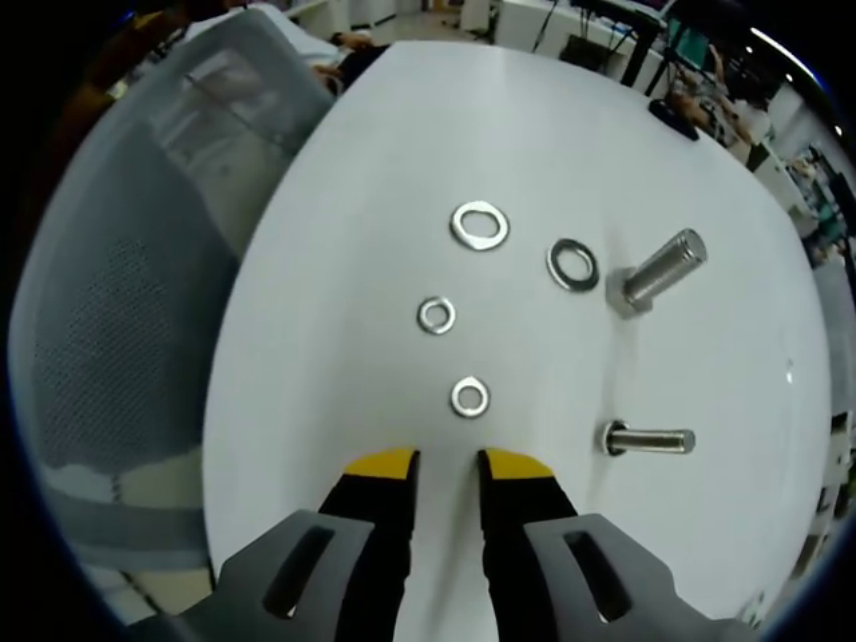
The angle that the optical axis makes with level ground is 72 degrees.
